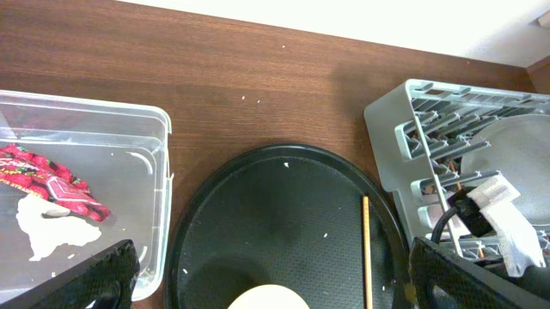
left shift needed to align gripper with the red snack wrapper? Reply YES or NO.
YES

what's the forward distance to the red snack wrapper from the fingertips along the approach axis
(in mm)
About 186 mm

